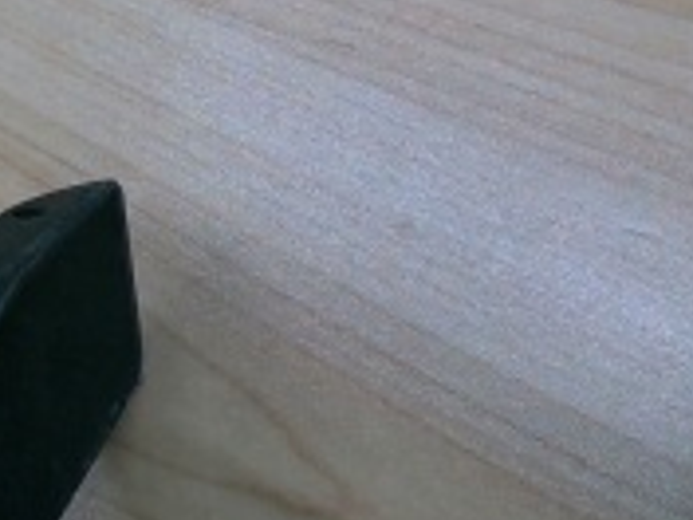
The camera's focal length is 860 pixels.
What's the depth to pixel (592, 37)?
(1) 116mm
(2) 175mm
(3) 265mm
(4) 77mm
1

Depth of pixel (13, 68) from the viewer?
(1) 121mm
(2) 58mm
1

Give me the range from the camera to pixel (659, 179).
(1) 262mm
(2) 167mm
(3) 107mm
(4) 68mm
3

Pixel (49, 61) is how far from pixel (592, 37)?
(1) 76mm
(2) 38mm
1

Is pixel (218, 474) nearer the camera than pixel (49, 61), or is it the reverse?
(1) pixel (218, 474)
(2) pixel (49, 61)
1

